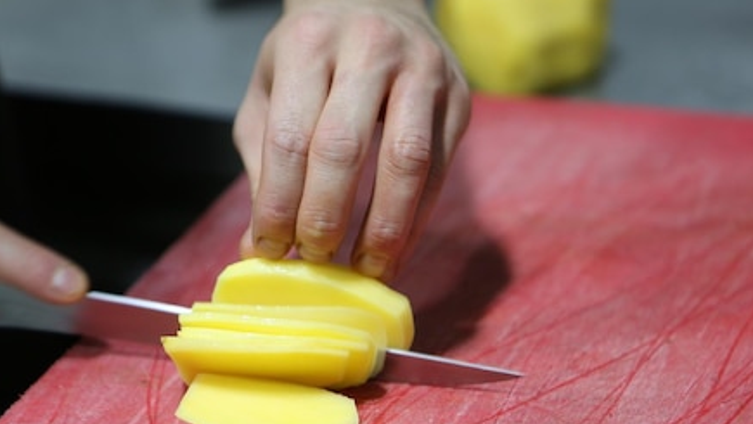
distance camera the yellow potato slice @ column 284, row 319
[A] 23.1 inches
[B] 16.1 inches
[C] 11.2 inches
[A] 23.1 inches
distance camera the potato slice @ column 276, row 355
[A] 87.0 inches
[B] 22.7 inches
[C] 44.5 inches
[B] 22.7 inches
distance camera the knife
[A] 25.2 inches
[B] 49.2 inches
[A] 25.2 inches
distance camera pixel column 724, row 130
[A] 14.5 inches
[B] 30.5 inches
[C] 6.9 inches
[B] 30.5 inches
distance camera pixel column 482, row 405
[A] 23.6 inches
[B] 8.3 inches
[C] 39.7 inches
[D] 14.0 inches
[A] 23.6 inches
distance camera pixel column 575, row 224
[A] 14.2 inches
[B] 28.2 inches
[B] 28.2 inches
